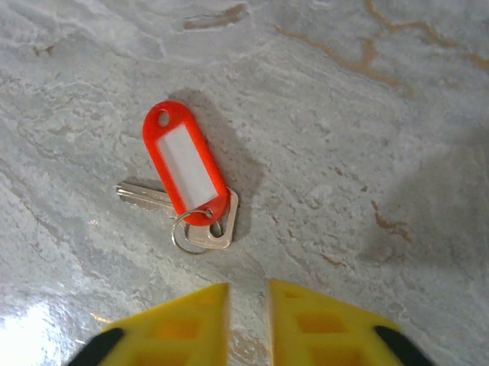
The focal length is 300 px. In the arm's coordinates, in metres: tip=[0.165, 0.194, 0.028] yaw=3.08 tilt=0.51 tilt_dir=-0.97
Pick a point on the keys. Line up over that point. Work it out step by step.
Keys: pixel (187, 171)
Where the gripper would land: (261, 280)
Offset right in the picture ≈ -0.027 m
Offset up in the picture ≈ 0.039 m
Picture right, in the arm's axes = (cos(yaw), sin(yaw)) = (cos(3.08), sin(3.08)) = (-0.998, 0.062)
Picture up, in the arm's axes = (-sin(yaw), cos(yaw)) = (-0.062, -0.998)
Move = offset right · picture right + offset up · picture up = -0.027 · (-0.998, 0.062) + 0.039 · (-0.062, -0.998) = (0.025, -0.041) m
Goal = tip + move = (0.165, 0.194) + (0.025, -0.041) = (0.190, 0.153) m
Length of the move = √(0.025² + (-0.041)²) = 0.048 m
Already lined up (within 0.02 m)? 0.048 ≥ 0.02, so no
